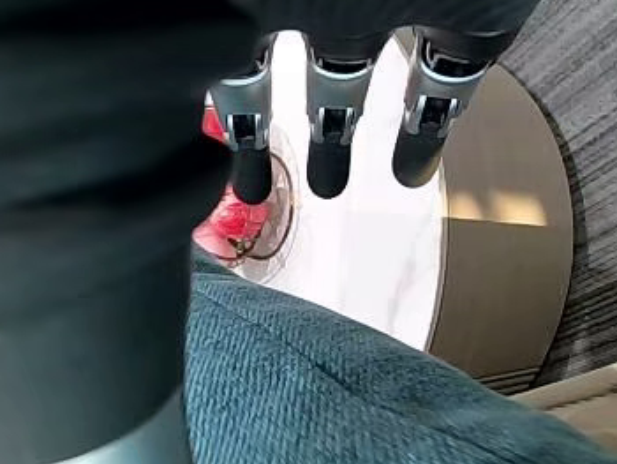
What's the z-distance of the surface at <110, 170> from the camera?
51 mm.
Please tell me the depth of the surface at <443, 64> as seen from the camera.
140 mm.
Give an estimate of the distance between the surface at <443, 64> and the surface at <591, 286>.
584 mm.
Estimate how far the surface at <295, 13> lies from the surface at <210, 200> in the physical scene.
32 mm.
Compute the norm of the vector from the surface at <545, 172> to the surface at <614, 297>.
159 mm.
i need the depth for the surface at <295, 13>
76 mm.
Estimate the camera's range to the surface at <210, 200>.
63 mm.
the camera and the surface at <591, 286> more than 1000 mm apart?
No.
